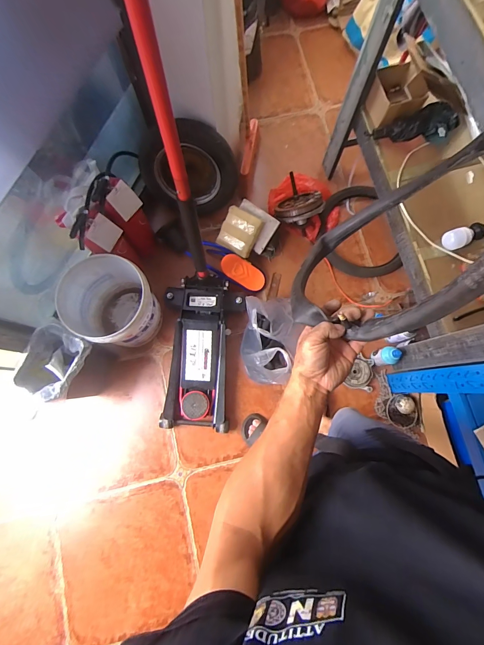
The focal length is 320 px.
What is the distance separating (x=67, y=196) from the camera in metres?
1.068

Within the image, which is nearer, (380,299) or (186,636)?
(186,636)

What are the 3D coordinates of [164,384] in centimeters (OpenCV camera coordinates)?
(-31.4, 24.9, 129.1)

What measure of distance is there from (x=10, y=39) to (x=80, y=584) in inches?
70.42

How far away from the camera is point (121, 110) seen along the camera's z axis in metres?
1.183

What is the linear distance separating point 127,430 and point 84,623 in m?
0.770

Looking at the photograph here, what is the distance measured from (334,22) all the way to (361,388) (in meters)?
1.769

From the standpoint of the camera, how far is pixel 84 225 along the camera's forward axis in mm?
1039

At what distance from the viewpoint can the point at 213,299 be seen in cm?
125.4

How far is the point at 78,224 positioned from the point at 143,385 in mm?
671

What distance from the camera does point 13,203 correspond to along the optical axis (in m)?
1.090

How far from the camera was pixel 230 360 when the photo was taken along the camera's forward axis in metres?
1.323

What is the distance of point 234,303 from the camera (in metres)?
1.287

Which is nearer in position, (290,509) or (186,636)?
(186,636)

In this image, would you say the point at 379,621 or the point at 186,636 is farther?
the point at 186,636

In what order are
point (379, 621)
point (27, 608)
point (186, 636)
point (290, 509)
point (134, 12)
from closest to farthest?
point (379, 621)
point (186, 636)
point (290, 509)
point (134, 12)
point (27, 608)

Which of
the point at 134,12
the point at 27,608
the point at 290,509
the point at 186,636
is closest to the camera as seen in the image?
the point at 186,636

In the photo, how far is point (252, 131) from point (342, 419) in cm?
120.2

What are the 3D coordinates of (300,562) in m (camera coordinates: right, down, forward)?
(0.060, 0.245, 0.328)

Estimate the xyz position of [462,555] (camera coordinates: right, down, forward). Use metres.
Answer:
(0.151, 0.159, 0.219)

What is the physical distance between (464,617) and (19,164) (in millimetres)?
1451

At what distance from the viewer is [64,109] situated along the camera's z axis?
126.0 centimetres

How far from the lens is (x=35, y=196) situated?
0.994m
